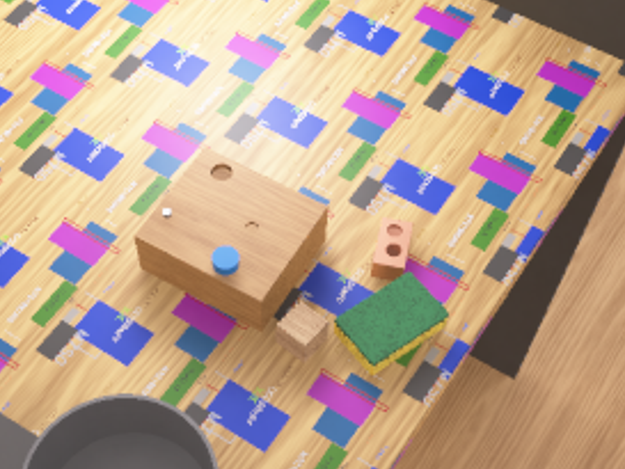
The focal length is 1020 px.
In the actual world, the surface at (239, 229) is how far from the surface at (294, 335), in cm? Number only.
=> 13
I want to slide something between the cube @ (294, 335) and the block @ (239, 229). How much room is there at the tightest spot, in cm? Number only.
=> 2
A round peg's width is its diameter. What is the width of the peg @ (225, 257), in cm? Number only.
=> 3
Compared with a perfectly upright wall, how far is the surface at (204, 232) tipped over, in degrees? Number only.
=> 90
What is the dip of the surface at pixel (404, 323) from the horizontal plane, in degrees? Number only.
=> 1
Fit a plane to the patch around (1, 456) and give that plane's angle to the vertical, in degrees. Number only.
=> 90
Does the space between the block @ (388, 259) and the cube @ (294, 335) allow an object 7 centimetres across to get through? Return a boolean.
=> true
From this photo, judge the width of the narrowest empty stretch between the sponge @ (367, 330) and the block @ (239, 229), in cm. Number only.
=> 7
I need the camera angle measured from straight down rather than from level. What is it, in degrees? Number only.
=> 34
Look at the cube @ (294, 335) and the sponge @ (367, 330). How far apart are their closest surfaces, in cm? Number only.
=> 1
